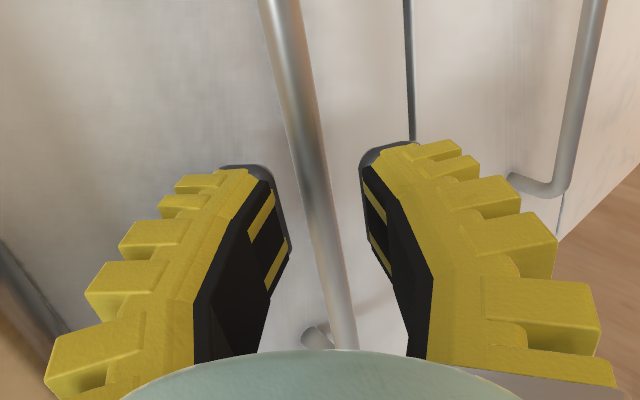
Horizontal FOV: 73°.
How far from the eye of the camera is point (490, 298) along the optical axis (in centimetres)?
6.8

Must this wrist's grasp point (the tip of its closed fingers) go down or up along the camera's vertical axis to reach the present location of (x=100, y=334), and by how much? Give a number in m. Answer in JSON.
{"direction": "down", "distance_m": 0.017}

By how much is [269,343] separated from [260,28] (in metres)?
0.131

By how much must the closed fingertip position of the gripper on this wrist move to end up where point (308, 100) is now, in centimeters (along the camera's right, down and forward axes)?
(-0.4, -3.2, -0.7)

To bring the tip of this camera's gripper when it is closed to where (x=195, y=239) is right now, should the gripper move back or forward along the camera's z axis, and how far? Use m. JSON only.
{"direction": "back", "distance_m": 0.025}

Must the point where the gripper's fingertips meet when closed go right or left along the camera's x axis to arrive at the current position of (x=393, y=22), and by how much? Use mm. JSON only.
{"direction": "right", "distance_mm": 28}

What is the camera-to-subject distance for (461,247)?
3.09 inches

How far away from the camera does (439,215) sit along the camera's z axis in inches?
3.41

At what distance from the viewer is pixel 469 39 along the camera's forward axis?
204 millimetres

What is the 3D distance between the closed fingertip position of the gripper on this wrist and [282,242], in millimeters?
14

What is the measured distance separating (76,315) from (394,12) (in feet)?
0.502

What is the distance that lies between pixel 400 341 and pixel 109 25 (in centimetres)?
23.4

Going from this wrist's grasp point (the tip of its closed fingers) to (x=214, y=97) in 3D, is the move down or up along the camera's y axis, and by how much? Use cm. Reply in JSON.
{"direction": "up", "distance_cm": 3.8}

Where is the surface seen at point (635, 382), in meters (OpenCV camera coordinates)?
(0.620, 0.359, 0.857)

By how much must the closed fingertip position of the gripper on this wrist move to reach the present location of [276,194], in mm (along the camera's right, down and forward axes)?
(-13, -8, 1)

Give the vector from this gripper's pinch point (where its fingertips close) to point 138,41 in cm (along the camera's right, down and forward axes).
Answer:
(-4.9, -4.8, -0.3)

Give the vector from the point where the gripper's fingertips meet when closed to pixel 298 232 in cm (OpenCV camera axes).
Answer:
(-1.0, 0.7, 6.2)

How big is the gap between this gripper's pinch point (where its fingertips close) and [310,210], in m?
0.013

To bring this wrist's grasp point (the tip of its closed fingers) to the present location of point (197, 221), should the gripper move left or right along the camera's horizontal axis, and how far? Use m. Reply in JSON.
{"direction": "left", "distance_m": 0.028}

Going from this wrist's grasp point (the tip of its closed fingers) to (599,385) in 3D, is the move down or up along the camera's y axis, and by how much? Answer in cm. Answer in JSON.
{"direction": "down", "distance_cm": 1.6}
